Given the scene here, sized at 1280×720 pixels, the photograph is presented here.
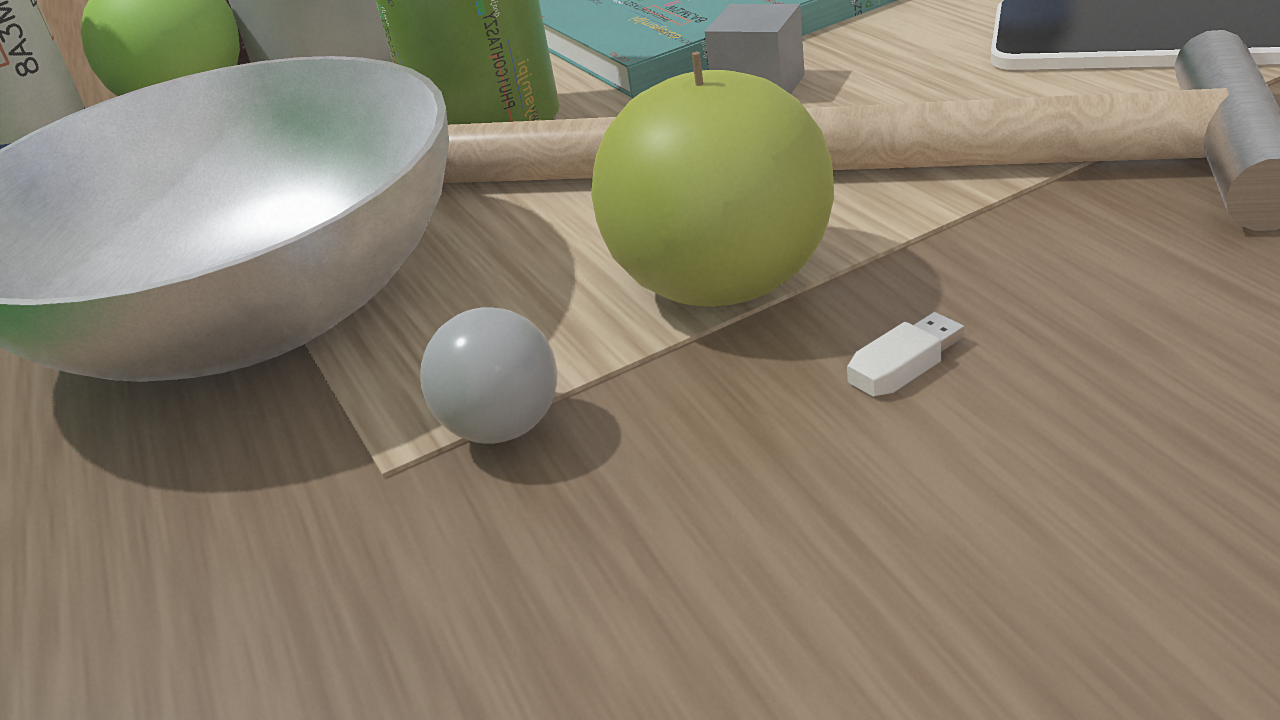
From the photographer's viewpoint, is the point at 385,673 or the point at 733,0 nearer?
the point at 385,673

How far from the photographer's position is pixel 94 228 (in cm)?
46.0

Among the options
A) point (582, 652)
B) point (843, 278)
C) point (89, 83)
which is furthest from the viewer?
point (89, 83)

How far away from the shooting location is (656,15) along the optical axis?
59.1 cm

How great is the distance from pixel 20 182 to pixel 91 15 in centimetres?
18.5

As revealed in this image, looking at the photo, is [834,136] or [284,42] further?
[284,42]

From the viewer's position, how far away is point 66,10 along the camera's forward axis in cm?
83.3

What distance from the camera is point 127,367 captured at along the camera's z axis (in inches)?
14.09

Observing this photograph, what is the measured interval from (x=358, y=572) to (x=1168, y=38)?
1.329 feet

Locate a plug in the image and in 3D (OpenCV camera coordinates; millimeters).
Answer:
(902, 354), at (78, -2, 346)

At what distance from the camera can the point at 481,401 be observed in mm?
326

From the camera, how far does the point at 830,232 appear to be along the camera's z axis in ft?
1.388

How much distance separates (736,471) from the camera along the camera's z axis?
1.074ft

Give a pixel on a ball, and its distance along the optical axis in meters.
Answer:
(488, 375), 0.324 meters

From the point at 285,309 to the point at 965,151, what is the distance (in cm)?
25.2

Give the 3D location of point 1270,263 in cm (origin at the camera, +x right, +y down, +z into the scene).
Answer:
(20.2, -3.1, 37.1)

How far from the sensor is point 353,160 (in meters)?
0.476

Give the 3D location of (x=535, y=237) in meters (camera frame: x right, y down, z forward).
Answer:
(-0.041, -0.048, 0.452)

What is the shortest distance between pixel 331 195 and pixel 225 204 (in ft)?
0.151
